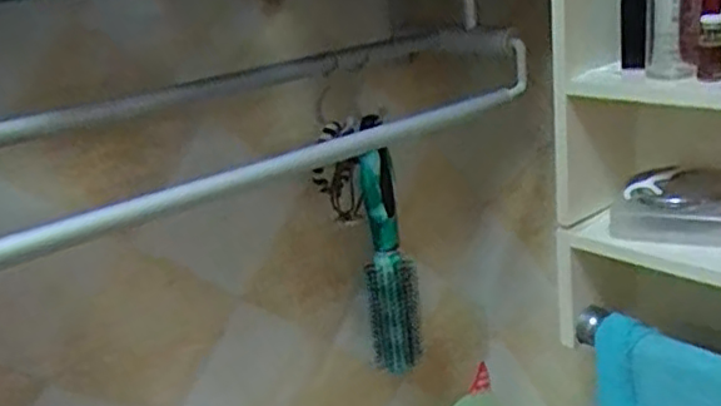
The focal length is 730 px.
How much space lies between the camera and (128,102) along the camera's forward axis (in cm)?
43.4

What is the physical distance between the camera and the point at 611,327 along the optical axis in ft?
1.737

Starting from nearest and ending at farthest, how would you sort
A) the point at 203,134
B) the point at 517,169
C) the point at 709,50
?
the point at 709,50, the point at 203,134, the point at 517,169

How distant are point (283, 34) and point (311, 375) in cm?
27.2

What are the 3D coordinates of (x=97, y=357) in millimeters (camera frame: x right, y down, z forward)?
(-183, 107, 507)

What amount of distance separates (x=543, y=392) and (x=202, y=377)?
14.68 inches

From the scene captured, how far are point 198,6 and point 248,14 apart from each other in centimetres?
7.2

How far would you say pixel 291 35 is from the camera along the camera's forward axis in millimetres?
559

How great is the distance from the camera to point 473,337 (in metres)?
0.735

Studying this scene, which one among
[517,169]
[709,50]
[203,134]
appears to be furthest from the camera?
[517,169]

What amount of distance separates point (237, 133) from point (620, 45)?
0.900ft

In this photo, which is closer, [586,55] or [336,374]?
[586,55]

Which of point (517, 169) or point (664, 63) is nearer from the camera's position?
point (664, 63)

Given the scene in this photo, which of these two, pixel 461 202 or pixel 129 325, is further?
pixel 461 202

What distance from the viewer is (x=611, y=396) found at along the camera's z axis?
0.540 metres

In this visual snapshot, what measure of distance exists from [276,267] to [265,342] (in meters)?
0.060

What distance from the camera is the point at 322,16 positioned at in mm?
576

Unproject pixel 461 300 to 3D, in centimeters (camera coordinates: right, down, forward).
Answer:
(10.2, 9.9, 73.3)

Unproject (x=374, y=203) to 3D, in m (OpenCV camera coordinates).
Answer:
(0.011, 0.001, 0.570)

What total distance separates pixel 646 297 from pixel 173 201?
39.8 centimetres

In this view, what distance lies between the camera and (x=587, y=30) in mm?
495

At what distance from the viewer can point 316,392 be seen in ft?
1.984

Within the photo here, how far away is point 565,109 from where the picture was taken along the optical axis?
49.2 cm
